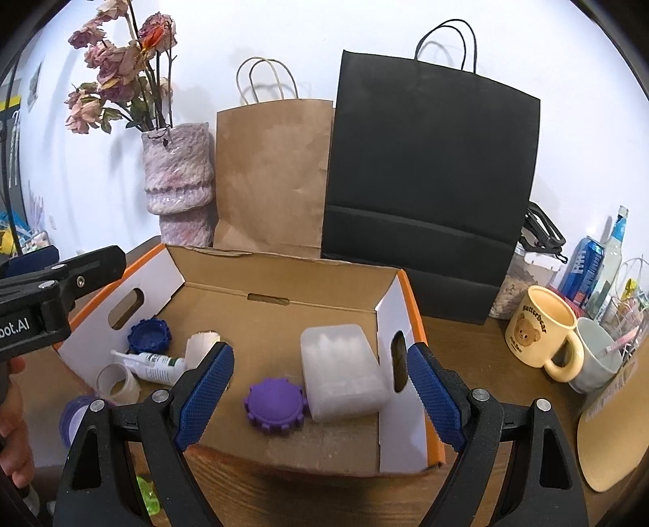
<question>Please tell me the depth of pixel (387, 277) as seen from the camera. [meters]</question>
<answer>0.286 meters</answer>
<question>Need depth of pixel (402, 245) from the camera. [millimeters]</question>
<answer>288 millimeters</answer>
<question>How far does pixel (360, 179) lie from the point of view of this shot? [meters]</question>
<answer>0.266 meters</answer>
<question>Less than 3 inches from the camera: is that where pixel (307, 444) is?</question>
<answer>No</answer>
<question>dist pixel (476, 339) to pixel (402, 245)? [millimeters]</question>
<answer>164 millimeters</answer>
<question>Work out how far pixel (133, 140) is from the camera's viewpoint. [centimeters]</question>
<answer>41.5 centimeters</answer>
